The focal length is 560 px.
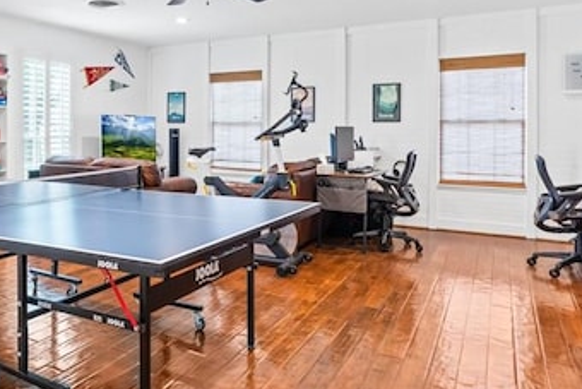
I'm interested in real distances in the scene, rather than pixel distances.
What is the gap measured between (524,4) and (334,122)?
257 cm

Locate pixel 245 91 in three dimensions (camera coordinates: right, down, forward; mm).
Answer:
(-684, -1537, 8256)

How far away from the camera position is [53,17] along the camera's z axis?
6.21 metres

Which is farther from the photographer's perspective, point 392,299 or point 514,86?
point 514,86

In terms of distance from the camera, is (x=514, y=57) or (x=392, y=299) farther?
(x=514, y=57)

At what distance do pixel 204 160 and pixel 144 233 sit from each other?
6.06 metres

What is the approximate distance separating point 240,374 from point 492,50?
5.34 metres

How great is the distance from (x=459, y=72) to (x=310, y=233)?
286 cm

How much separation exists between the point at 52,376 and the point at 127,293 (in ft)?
4.20

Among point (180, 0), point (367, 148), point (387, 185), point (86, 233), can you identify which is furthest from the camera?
point (367, 148)

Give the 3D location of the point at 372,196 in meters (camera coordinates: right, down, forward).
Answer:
(0.80, 0.00, 6.03)

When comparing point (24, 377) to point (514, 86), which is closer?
point (24, 377)

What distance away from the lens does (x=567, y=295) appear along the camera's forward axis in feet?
15.6

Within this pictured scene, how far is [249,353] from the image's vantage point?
331 cm

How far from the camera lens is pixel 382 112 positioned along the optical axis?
746 cm

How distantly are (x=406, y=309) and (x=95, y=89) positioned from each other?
213 inches

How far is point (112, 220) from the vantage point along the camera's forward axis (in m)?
2.73

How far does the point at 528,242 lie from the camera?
22.2 feet

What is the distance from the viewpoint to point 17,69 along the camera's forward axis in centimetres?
599

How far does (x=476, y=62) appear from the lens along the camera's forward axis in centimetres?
703

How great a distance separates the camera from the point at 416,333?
3786 mm

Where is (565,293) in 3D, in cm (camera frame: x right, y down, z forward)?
(204, 73, 481)

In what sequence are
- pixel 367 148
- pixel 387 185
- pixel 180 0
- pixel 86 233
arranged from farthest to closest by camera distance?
pixel 367 148 > pixel 387 185 > pixel 180 0 > pixel 86 233
